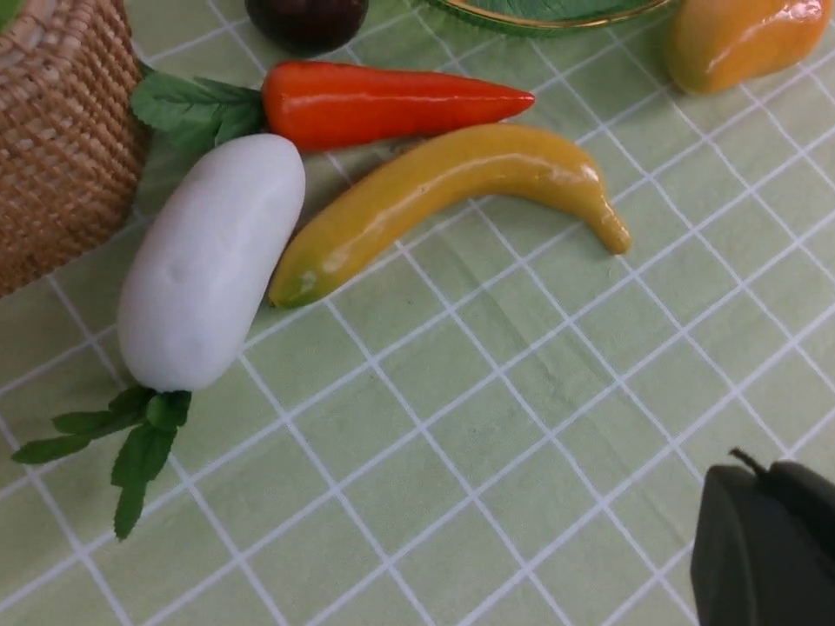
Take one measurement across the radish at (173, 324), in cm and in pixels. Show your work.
Physical span ~ 14.4 cm
Endpoints: (108, 434), (285, 139)
Apparent span = sqrt((285 - 108)**2 + (434 - 139)**2) = 344 px
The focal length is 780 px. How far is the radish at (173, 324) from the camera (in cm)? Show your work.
Distance from the camera = focal length * physical span / apparent span = 780 * 14.4 / 344 = 32.7 cm
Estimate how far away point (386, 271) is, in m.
0.396
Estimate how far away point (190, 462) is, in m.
0.339
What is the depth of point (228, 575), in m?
0.325
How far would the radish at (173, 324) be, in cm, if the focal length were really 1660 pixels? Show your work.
Distance from the camera = focal length * physical span / apparent span = 1660 * 14.4 / 344 = 69.5 cm
